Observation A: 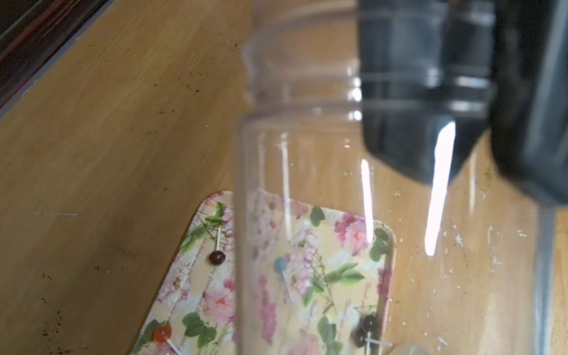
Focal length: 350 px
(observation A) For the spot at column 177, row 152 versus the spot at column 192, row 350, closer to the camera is the spot at column 192, row 350.
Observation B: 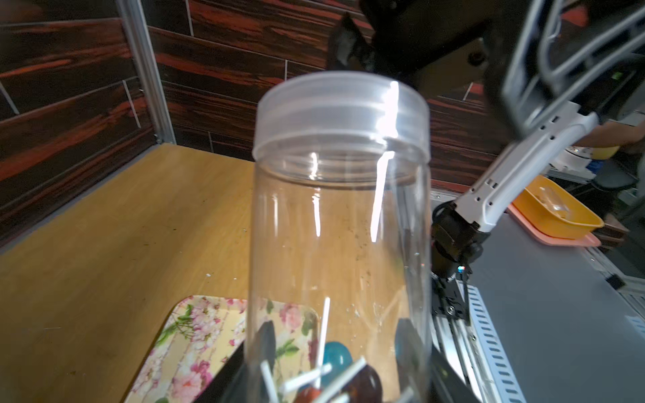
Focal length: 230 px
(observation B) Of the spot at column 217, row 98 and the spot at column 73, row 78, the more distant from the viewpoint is the spot at column 217, row 98.
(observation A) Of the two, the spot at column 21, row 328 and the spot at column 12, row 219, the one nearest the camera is the spot at column 21, row 328.
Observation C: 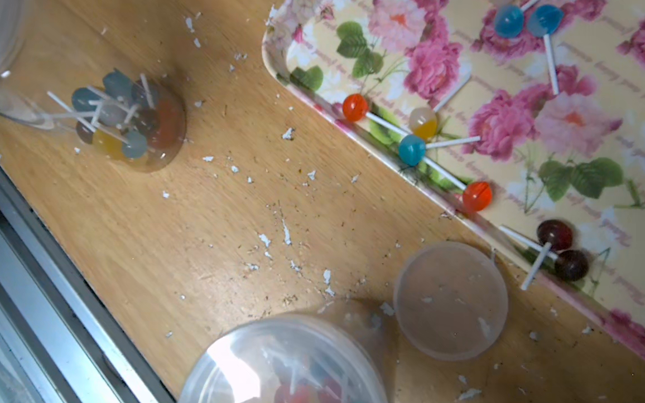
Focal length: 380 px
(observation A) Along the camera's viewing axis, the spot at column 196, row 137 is 0.463 m out.
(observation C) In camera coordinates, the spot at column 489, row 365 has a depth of 0.183 m.
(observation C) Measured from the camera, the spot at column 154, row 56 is 0.258 m away.
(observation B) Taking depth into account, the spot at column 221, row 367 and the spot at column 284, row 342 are 0.036 m apart.
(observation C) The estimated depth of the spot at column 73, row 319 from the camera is 0.235 m.
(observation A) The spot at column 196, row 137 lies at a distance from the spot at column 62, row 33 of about 0.279 m.
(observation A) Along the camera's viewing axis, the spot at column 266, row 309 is 0.066 m out.
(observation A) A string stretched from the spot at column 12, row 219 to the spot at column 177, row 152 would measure 0.167 m.
